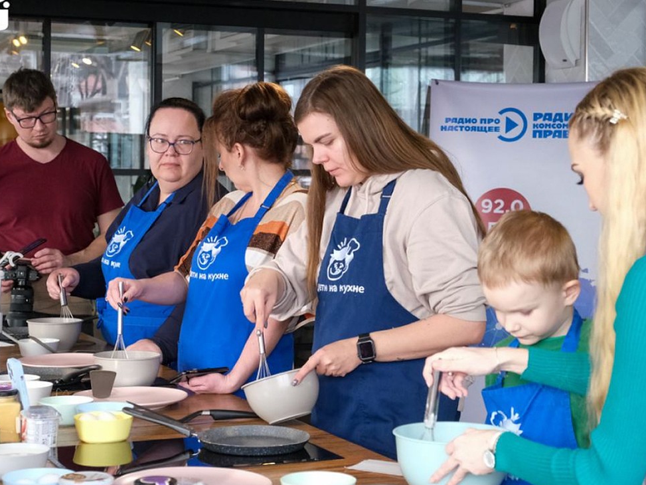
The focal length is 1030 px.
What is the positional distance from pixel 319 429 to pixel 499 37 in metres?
4.57

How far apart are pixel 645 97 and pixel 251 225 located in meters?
1.72

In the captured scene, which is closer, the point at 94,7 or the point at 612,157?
the point at 612,157

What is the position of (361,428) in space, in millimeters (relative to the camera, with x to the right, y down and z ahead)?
(97, 469, 2594)

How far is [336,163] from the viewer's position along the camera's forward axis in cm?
265

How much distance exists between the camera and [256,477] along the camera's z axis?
1788 millimetres

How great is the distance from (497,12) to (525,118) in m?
1.11

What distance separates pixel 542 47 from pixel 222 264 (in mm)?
3797

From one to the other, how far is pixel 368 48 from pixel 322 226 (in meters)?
3.49

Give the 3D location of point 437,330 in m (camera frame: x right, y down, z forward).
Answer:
(0.27, 0.21, 2.45)

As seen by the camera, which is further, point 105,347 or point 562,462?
point 105,347

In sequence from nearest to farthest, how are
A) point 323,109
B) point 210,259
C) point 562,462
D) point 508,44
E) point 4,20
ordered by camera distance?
point 562,462 < point 323,109 < point 210,259 < point 4,20 < point 508,44

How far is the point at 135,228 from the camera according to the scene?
374 cm

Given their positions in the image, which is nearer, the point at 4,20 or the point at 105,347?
the point at 105,347

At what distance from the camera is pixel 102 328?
12.3 feet

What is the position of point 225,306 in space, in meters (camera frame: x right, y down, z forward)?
(-0.30, 0.20, 3.13)

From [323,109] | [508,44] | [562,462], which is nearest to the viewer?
[562,462]

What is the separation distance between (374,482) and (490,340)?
3.20m

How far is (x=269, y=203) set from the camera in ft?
10.3

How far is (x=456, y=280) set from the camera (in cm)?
244

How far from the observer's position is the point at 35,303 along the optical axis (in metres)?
4.65

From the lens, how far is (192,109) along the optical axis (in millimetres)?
3663

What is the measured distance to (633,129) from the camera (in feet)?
5.19
